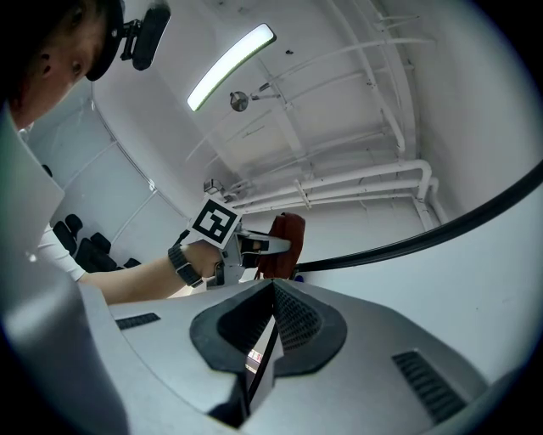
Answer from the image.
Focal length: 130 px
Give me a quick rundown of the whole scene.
It's a fisheye view looking up past gripper jaws into a white room with pipes along the ceiling and a lit strip light. A person leans in at the upper left, and an arm with a dark band on the wrist is by a device carrying a black-and-white square marker. A soft-looking reddish-brown item is at the end of that device.

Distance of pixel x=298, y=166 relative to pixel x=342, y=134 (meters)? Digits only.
0.84

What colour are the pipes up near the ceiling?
The pipes are white.

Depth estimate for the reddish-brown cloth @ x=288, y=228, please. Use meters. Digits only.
0.26

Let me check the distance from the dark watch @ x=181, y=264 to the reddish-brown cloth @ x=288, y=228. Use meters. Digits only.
0.21

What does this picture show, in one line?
An upward wide-angle view from a gripper, with a person nearby and a second marker-tagged device next to a reddish-brown item in a white room.

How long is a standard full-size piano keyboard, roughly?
A standard 88-key keyboard is about 1.2 m long.

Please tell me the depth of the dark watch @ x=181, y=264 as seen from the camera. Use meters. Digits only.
0.18

